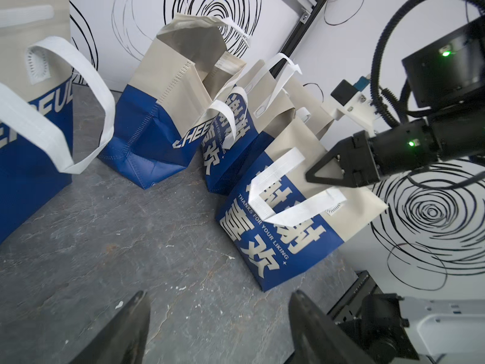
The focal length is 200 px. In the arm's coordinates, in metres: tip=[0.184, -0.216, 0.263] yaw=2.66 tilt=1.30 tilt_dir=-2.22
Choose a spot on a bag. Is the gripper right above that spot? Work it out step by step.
Bag: at (275, 240)
Spot straight below the gripper: (114, 362)
Offset right in the image ~ 0.208 m
Offset up in the image ~ 0.164 m
Image right, in the arm's axes = (cos(yaw), sin(yaw)) = (cos(2.66), sin(2.66)) = (-0.886, 0.463)
Image up, in the arm's axes = (-sin(yaw), cos(yaw)) = (-0.463, -0.886)
Move = offset right * image right + offset up * image up = 0.208 * (-0.886, 0.463) + 0.164 * (-0.463, -0.886) = (-0.260, -0.049) m
New position = tip + move = (0.184, -0.216) + (-0.260, -0.049) = (-0.076, -0.265) m
Distance to move = sqrt((-0.260)**2 + (-0.049)**2) = 0.265 m
Lined up (within 0.02 m)? 0.265 >= 0.02, so no
